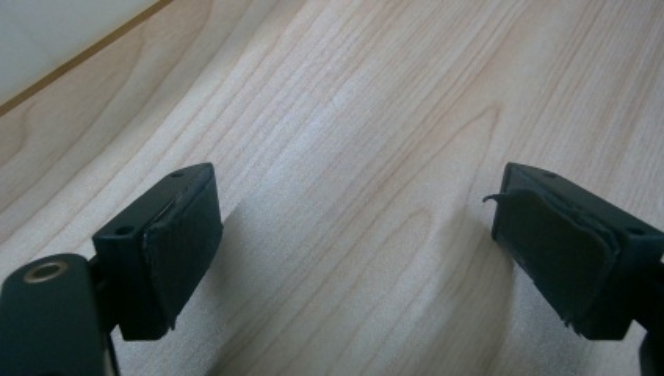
Distance (the surface at (489, 243), the surface at (353, 148)): 2.0in
Distance (the surface at (230, 129), the surface at (396, 243)): 2.6in
Distance (the surface at (108, 65), the surface at (393, 339)): 5.4in
range to the surface at (396, 243): 3.9in
